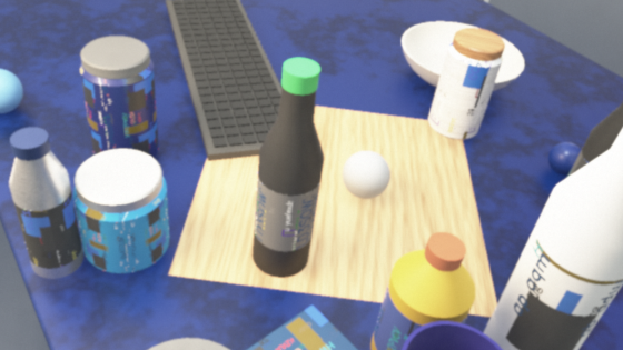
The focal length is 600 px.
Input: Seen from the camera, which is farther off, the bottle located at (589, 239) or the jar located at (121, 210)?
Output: The jar
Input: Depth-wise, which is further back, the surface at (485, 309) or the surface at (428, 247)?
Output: The surface at (485, 309)
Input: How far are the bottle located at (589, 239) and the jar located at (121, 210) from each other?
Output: About 39 centimeters
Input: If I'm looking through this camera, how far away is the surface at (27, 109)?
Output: About 78 centimeters
